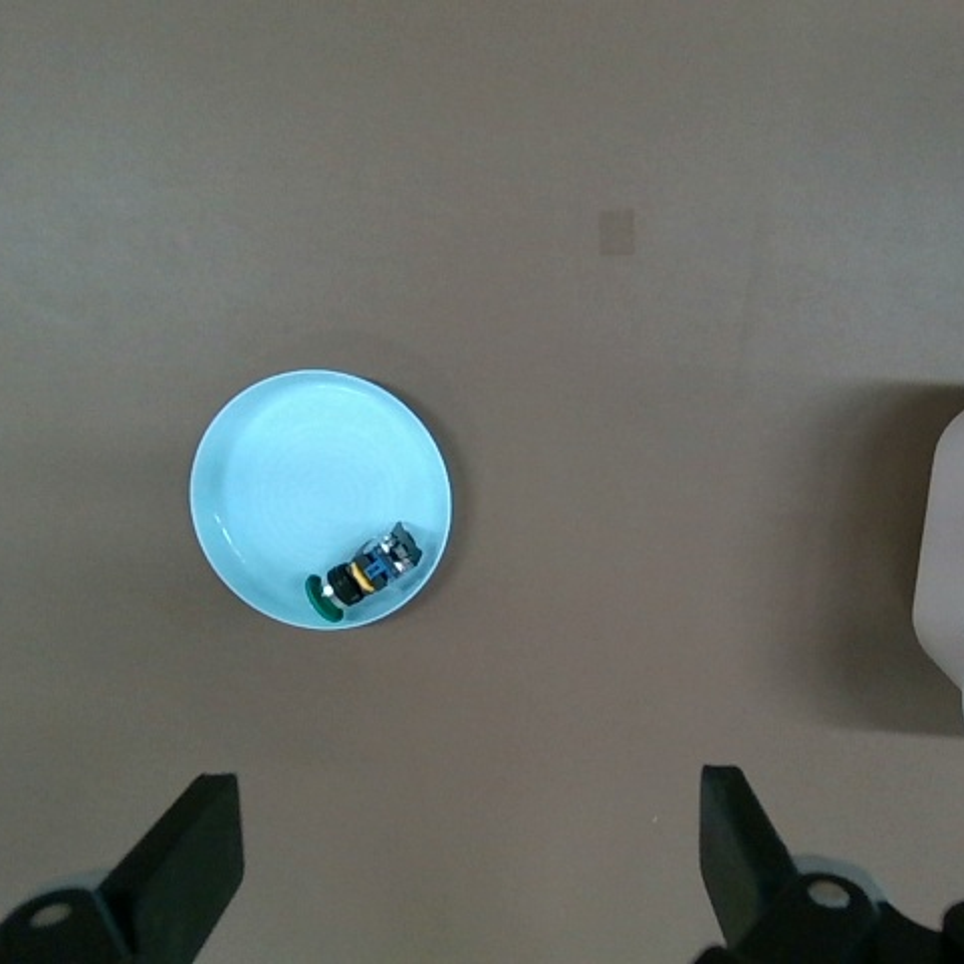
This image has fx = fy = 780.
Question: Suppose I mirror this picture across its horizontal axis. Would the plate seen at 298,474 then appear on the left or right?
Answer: Left.

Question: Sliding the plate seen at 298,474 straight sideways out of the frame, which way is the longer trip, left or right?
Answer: Right.

